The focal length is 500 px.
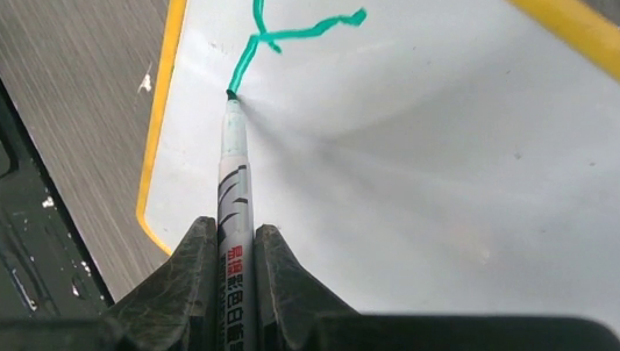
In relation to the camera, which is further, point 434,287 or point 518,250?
point 434,287

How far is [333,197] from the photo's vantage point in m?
0.187

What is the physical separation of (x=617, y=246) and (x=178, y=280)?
11.9cm

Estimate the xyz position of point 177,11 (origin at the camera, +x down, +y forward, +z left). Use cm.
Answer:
(-5.2, 15.6, 4.2)

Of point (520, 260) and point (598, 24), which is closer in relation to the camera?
point (598, 24)

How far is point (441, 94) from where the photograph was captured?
0.428 feet

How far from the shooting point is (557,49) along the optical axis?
0.360 ft

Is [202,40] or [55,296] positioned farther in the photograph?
[55,296]

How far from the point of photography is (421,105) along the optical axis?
0.446 ft

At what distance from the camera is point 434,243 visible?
182 millimetres

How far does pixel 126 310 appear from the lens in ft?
0.265

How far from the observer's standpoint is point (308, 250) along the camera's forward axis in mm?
227

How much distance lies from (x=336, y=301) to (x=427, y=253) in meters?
0.105

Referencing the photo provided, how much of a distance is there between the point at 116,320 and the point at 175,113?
0.137m

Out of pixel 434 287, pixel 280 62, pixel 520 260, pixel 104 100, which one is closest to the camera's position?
pixel 280 62

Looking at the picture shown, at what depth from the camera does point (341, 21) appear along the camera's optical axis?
0.414 feet

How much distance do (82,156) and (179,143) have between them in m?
0.170

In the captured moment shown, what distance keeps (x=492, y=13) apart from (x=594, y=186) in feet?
0.180

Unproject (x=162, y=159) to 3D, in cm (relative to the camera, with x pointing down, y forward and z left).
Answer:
(-0.8, 23.8, 7.2)

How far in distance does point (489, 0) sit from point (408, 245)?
104 millimetres

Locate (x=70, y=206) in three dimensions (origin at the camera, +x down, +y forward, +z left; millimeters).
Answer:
(23, 354, 177)

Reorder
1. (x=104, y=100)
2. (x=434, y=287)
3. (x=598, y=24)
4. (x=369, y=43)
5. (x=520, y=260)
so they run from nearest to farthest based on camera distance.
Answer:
(x=598, y=24) → (x=369, y=43) → (x=520, y=260) → (x=434, y=287) → (x=104, y=100)

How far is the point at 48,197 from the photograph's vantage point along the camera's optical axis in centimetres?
35.4
